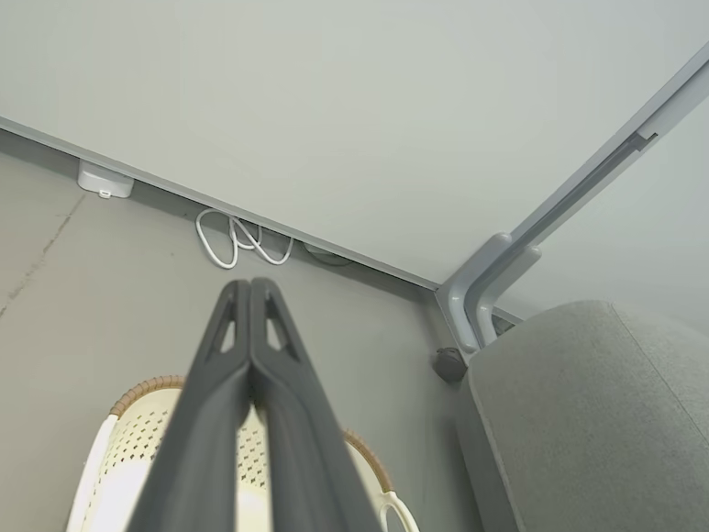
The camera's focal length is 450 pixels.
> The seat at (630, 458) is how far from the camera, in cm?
51.3cm
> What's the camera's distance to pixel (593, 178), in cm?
85.1cm
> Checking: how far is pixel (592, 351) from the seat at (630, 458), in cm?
13.0cm
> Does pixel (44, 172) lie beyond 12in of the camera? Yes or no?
Yes
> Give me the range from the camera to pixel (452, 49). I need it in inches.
25.9in
